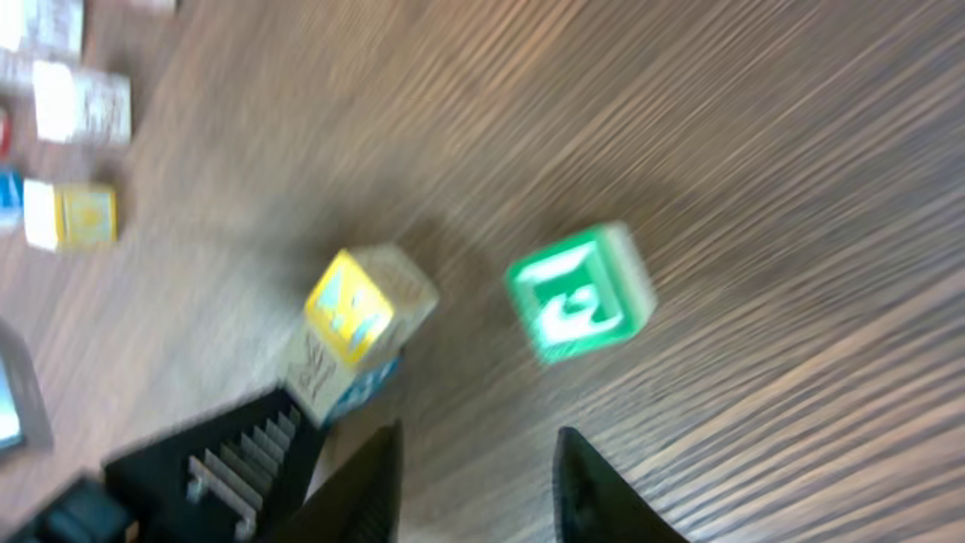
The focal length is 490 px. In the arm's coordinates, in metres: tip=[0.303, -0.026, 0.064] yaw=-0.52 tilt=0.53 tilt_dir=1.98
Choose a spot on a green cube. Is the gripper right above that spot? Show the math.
Green cube: pixel (581, 291)
Where the gripper would land: (575, 351)
Gap right in the picture ~ 0.009 m
Gap up in the picture ~ 0.025 m
Picture right, in the arm's axes = (cos(yaw), sin(yaw)) = (cos(-0.52), sin(-0.52)) = (0.868, -0.497)
Picture up, in the arm's axes = (-sin(yaw), cos(yaw)) = (0.497, 0.868)
Move = gap right * picture right + gap up * picture up = 0.009 * (0.868, -0.497) + 0.025 * (0.497, 0.868) = (0.020, 0.017) m
New position = tip + move = (0.303, -0.026) + (0.020, 0.017) = (0.323, -0.009) m
Length of the move = sqrt(0.020**2 + 0.017**2) = 0.026 m
Lined up (within 0.02 m)? 0.026 >= 0.02, so no
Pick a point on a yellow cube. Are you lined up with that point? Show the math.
Yellow cube: pixel (68, 211)
Where the gripper would land: (575, 351)
Gap right in the picture ~ -0.269 m
Gap up in the picture ~ 0.044 m
Picture right, in the arm's axes = (cos(yaw), sin(yaw)) = (cos(-0.52), sin(-0.52)) = (0.868, -0.497)
Picture up, in the arm's axes = (-sin(yaw), cos(yaw)) = (0.497, 0.868)
Move = gap right * picture right + gap up * picture up = -0.269 * (0.868, -0.497) + 0.044 * (0.497, 0.868) = (-0.212, 0.172) m
New position = tip + move = (0.303, -0.026) + (-0.212, 0.172) = (0.091, 0.146) m
Length of the move = sqrt((-0.212)**2 + 0.172**2) = 0.273 m
Lined up (within 0.02 m)? 0.273 >= 0.02, so no
